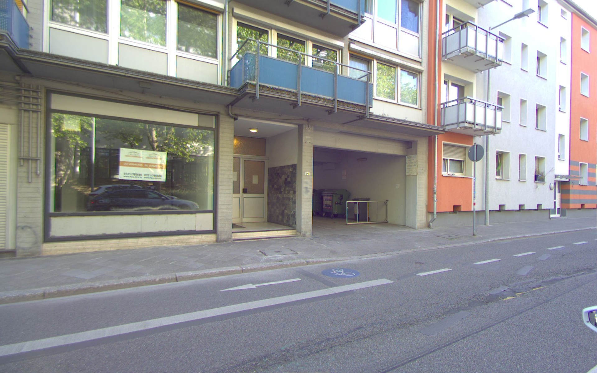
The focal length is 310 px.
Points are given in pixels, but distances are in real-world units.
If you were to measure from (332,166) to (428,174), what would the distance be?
19.2 feet

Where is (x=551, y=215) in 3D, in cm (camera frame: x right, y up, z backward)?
(1478, -150, -1805)

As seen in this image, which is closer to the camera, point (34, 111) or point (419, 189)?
point (34, 111)

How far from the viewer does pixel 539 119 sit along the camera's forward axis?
1725cm

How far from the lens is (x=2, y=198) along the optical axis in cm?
610

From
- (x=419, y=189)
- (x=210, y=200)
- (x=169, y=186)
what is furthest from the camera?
(x=169, y=186)

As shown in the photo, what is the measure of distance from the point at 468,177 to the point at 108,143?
1642 cm

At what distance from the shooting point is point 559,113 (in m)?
18.4

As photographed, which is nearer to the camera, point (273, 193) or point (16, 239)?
point (16, 239)

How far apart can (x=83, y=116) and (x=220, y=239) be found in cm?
423

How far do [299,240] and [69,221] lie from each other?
17.8 feet

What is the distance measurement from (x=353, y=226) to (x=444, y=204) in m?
4.41

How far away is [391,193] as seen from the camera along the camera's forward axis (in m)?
13.3

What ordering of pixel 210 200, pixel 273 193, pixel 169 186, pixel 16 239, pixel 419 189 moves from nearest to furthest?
pixel 16 239 → pixel 210 200 → pixel 273 193 → pixel 419 189 → pixel 169 186

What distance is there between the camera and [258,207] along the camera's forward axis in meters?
11.5

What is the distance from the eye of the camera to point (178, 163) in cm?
1325

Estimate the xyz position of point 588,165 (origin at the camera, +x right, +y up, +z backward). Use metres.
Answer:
(19.22, 1.48, -20.48)

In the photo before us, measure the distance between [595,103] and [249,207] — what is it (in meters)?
24.9

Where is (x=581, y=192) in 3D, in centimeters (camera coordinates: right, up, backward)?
(1828, -22, -1993)

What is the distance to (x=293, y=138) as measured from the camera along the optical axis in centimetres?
983

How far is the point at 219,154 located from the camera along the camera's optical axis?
8.12 meters

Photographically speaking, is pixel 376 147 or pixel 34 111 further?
pixel 376 147

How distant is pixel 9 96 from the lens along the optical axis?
6123mm
